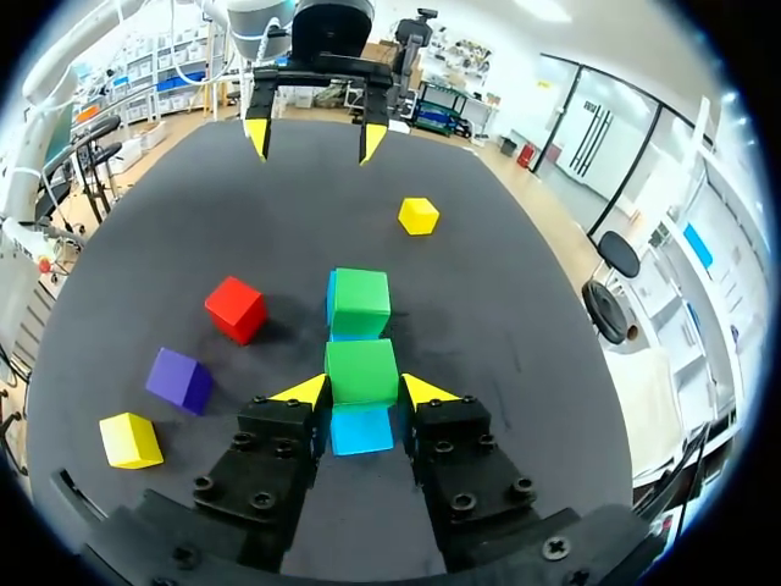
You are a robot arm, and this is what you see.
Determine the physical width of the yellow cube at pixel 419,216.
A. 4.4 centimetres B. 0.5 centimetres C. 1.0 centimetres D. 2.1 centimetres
A. 4.4 centimetres
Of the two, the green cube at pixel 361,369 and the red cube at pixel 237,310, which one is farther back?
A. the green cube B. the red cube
B. the red cube
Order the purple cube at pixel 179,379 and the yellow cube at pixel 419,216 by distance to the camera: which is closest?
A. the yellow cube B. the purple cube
B. the purple cube
